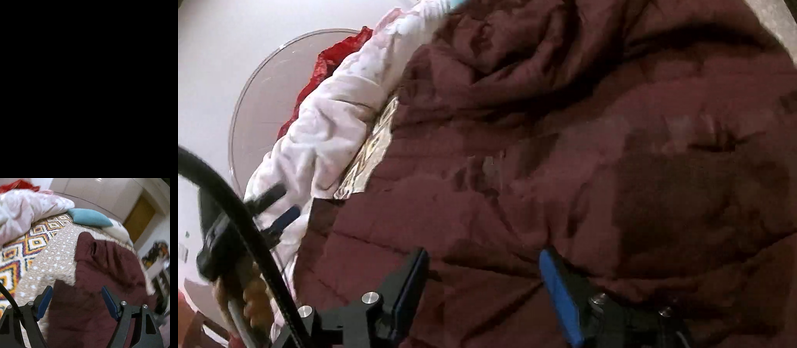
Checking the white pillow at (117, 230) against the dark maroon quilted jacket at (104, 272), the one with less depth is the dark maroon quilted jacket.
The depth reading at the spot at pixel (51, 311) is 16.0 centimetres.
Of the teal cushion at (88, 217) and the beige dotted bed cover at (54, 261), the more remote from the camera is the teal cushion.
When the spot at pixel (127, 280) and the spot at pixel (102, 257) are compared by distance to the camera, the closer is the spot at pixel (127, 280).
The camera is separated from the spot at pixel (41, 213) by 38.1 centimetres.
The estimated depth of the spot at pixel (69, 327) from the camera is 13.7 centimetres.
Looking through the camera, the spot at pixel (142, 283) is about 38.0 centimetres away.
